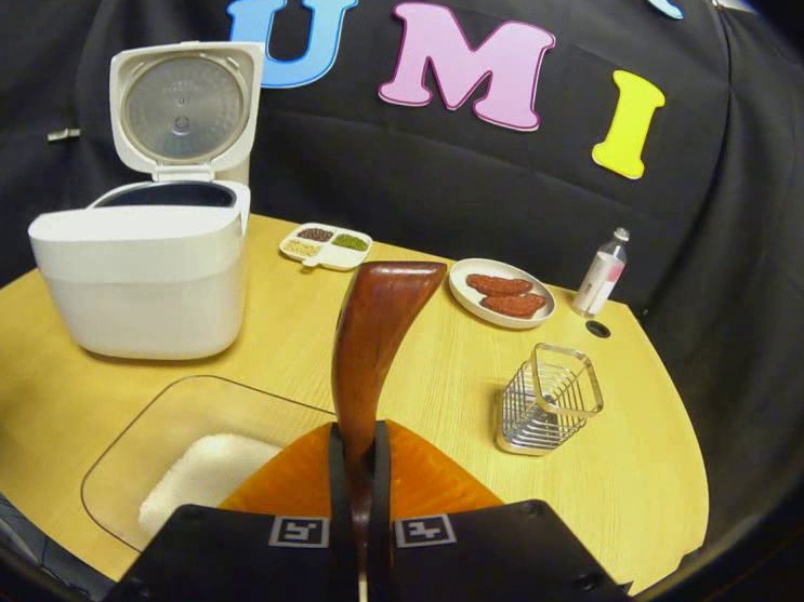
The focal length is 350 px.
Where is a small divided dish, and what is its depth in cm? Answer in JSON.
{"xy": [325, 245], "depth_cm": 65.4}
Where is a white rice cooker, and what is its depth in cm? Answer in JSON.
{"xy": [144, 280], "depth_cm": 26.1}
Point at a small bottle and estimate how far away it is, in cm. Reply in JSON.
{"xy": [600, 272], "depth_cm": 50.4}
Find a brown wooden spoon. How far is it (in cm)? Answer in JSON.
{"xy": [371, 339], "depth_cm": 10.0}
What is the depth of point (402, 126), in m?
0.691
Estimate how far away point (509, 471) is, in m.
0.262
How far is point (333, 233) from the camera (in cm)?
70.5
